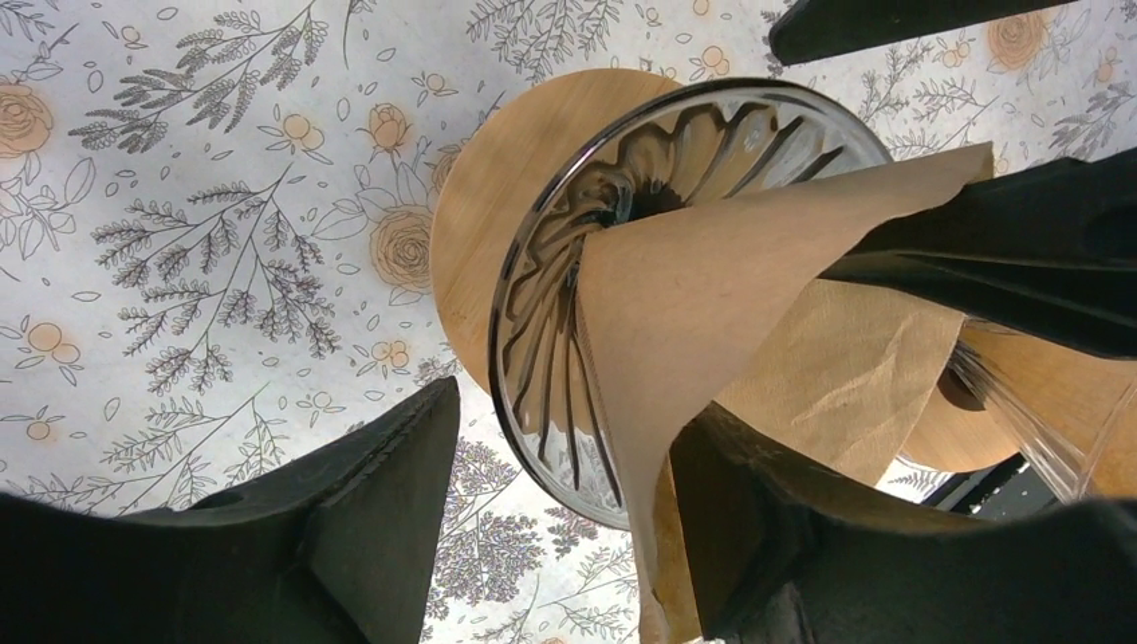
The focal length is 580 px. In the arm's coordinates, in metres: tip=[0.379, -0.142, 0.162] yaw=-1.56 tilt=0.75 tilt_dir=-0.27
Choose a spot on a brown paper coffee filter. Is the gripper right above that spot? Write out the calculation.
Brown paper coffee filter: pixel (684, 294)
Going straight down, the gripper lands at: (562, 400)
Error right in the image ≈ 0.015 m
Error up in the image ≈ 0.031 m
Image right, in the arm's axes = (cos(yaw), sin(yaw)) = (cos(-1.56), sin(-1.56)) = (0.011, -1.000)
Image up, in the arm's axes = (-sin(yaw), cos(yaw)) = (1.000, 0.011)
Move = error right × image right + error up × image up = 0.015 × (0.011, -1.000) + 0.031 × (1.000, 0.011) = (0.031, -0.015) m
Goal = tip + move = (0.379, -0.142) + (0.031, -0.015) = (0.410, -0.157) m
Distance to move = √(0.031² + (-0.015)²) = 0.034 m
Lined up (within 0.02 m)? 0.034 ≥ 0.02, so no
